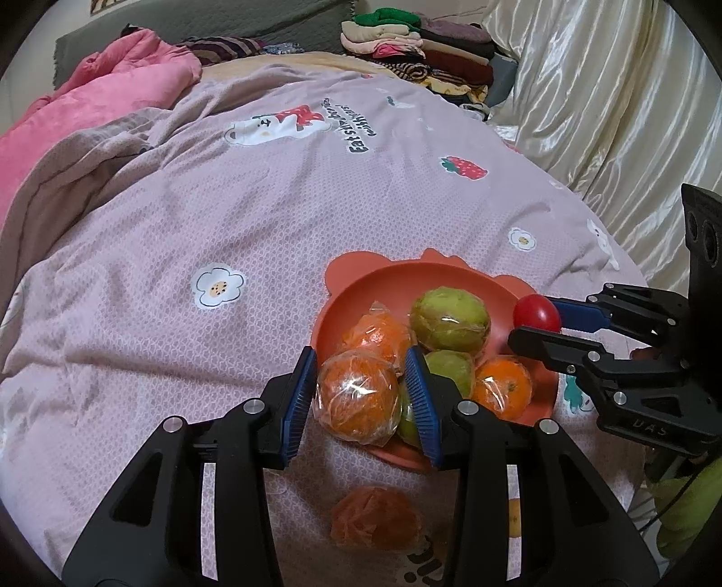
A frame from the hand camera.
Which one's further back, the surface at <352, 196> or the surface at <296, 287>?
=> The surface at <352, 196>
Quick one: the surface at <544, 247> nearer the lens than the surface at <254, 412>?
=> No
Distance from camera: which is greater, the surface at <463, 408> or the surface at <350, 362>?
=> The surface at <350, 362>
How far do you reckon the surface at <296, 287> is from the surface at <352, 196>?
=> 10.9 cm
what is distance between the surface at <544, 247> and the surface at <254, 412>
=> 29.3 cm
